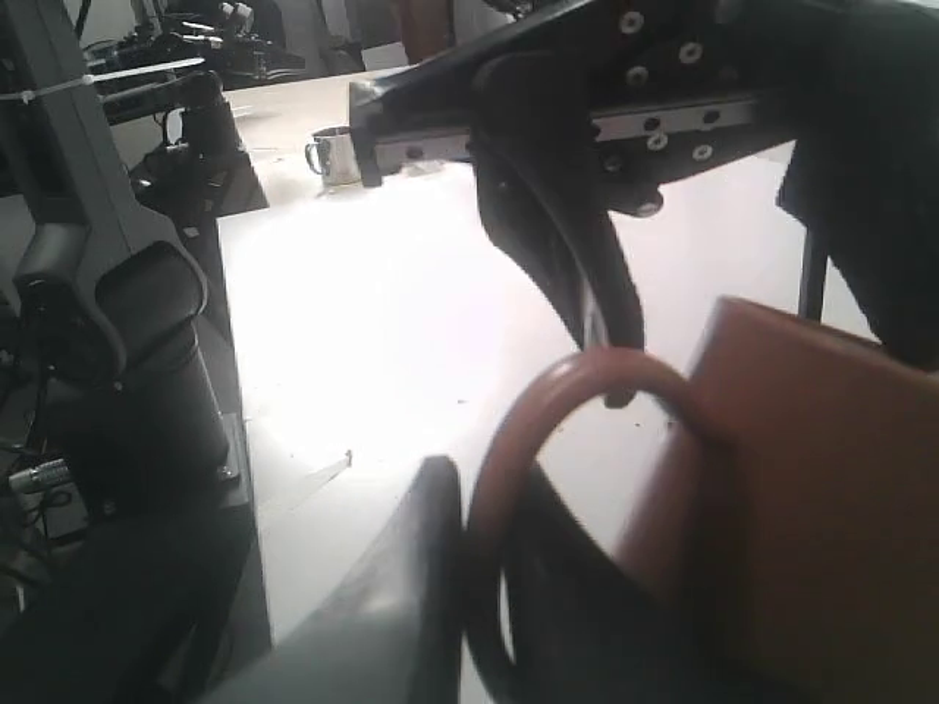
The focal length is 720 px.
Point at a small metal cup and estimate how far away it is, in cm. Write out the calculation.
Location: (330, 153)
Opposite edges: (324, 129), (337, 184)
Size in pixels = √((337 - 324)² + (184 - 129)²) = 57 px
Actual size ≈ 9.9 cm
Distance = focal length · actual size / size in pixels = 720 · 9.9 / 57 = 125.1 cm
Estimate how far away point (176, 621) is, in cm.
41.8
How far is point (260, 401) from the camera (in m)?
0.618
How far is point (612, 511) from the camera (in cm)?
45.2
